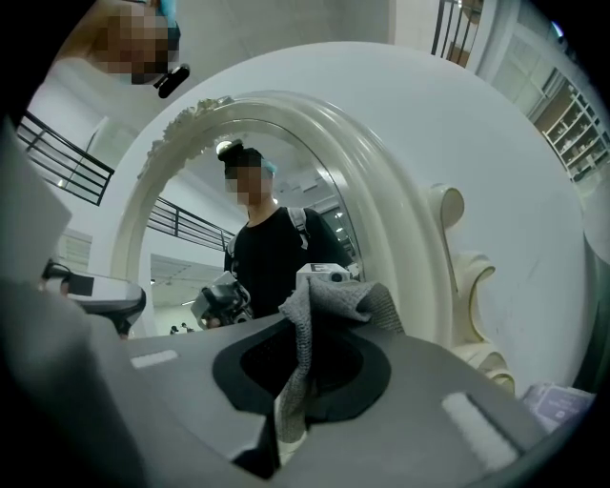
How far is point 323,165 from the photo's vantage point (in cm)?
14.8

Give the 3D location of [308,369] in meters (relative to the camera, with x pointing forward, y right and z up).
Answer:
(0.083, 0.001, -0.091)

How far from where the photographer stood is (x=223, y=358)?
45 millimetres

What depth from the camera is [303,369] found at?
0.269 ft

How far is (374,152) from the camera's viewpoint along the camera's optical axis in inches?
4.08

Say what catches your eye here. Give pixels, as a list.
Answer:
- cloth (328,304)

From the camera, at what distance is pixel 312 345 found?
3.40 inches

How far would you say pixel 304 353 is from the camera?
3.29 inches

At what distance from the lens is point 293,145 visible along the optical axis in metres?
0.182

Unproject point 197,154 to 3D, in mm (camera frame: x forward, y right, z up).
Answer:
(282, -276, 219)

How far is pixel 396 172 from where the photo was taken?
9.9 centimetres

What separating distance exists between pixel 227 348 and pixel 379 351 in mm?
70
